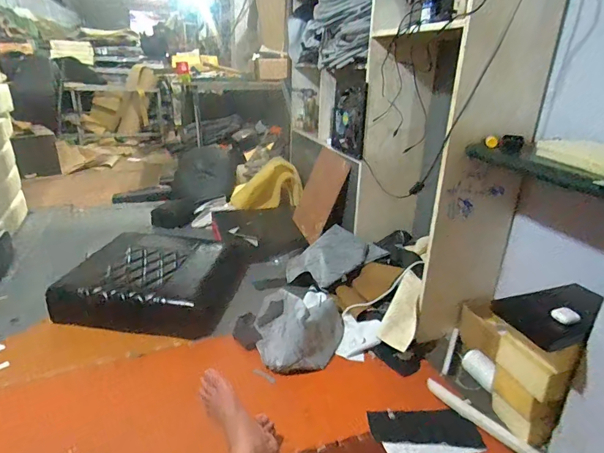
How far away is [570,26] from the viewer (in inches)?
38.64

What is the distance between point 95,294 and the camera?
128.5 centimetres

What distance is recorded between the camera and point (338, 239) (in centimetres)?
161.3

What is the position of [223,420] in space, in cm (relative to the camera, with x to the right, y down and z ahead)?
(-16.6, 41.2, 82.9)

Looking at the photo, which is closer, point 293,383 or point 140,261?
point 293,383

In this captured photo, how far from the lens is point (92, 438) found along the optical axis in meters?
0.926

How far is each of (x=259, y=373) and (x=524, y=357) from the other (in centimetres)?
68.9

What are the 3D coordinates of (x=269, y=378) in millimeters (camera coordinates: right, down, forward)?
(-93, 435, 1124)

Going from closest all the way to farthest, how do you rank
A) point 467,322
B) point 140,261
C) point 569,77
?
1. point 569,77
2. point 467,322
3. point 140,261

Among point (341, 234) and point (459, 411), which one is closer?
point (459, 411)

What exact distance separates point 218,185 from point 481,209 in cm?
159.4

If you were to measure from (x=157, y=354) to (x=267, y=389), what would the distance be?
34.7cm

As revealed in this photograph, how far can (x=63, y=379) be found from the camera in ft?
3.516

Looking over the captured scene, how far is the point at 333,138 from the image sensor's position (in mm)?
1741

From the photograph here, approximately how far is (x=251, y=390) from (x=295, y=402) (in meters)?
0.127

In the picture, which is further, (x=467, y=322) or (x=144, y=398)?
(x=467, y=322)

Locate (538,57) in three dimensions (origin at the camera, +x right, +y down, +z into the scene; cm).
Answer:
(63.8, -45.5, 105.2)

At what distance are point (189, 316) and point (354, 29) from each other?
46.49 inches

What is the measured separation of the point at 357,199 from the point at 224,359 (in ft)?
2.736

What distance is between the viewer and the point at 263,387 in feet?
3.636

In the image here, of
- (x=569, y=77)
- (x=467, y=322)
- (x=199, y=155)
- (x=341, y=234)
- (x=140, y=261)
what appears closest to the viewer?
(x=569, y=77)

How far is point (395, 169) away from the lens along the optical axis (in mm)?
1523

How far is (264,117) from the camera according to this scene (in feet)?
8.554
